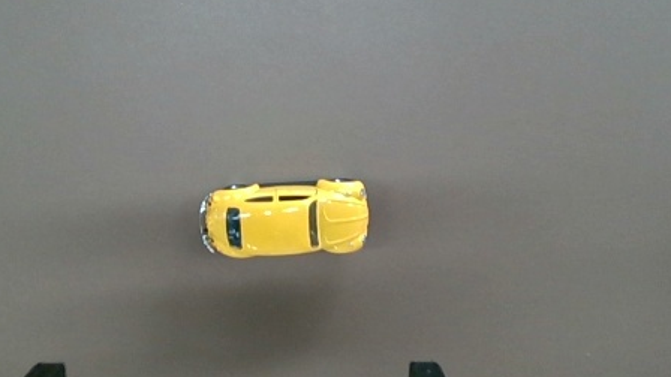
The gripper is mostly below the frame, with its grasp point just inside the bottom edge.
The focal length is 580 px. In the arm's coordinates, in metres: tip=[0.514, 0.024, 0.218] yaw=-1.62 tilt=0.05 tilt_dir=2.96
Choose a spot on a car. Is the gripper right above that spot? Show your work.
Car: at (283, 220)
Where the gripper would land: (261, 208)
Offset right in the picture ≈ 0.013 m
Offset up in the picture ≈ -0.007 m
Picture right, in the arm's axes = (cos(yaw), sin(yaw)) = (cos(-1.62), sin(-1.62)) = (-0.049, -0.999)
Picture up, in the arm's axes = (-sin(yaw), cos(yaw)) = (0.999, -0.049)
Move = offset right × picture right + offset up × picture up = 0.013 × (-0.049, -0.999) + (-0.007) × (0.999, -0.049) = (-0.008, -0.013) m
New position = tip + move = (0.514, 0.024) + (-0.008, -0.013) = (0.506, 0.011) m
Length of the move = √((-0.008)² + (-0.013)²) = 0.015 m
Lined up (within 0.02 m)? 0.015 < 0.02, so yes
